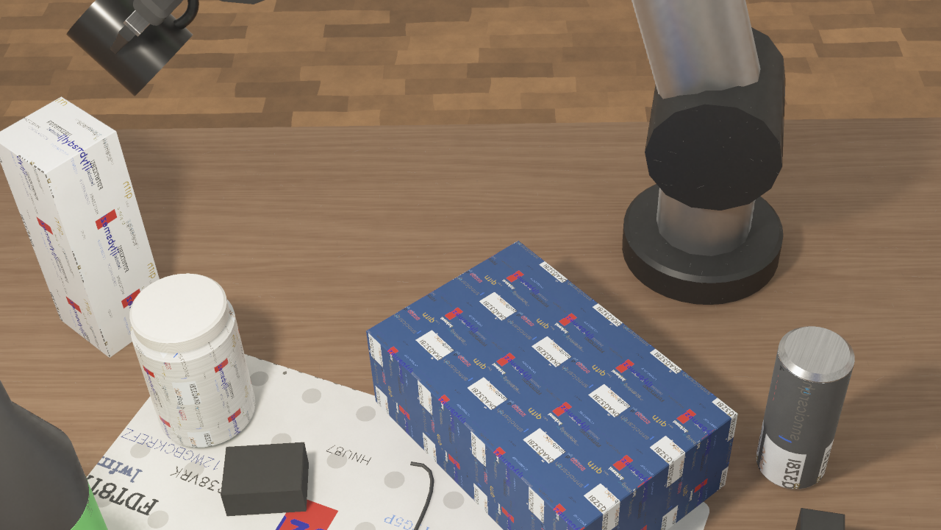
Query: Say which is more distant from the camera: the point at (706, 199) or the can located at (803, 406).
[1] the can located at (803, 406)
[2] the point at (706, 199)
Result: 2
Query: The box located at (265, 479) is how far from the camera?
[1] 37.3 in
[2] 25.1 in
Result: 1
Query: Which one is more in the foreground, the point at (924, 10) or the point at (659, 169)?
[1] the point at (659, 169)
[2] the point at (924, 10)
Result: 1
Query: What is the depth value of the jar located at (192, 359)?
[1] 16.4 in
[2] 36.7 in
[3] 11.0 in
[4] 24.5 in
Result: 2
